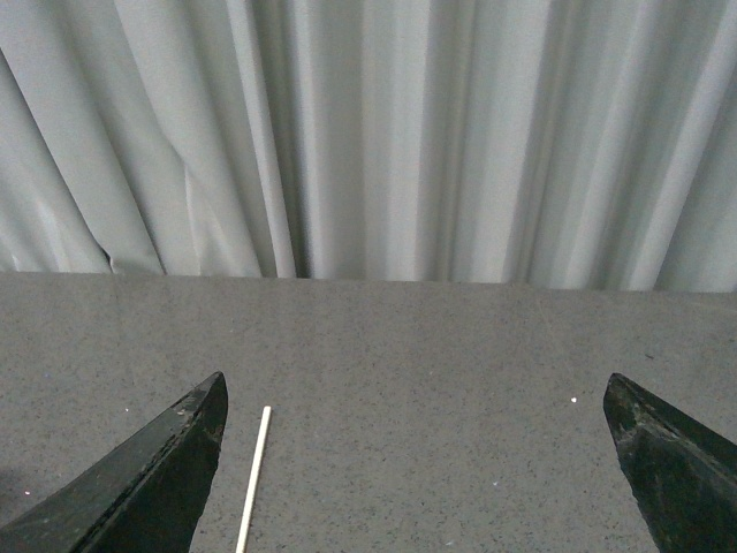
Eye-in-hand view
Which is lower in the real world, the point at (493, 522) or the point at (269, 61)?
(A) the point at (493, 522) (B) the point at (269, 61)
(A) the point at (493, 522)
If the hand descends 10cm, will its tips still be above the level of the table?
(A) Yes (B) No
(A) Yes
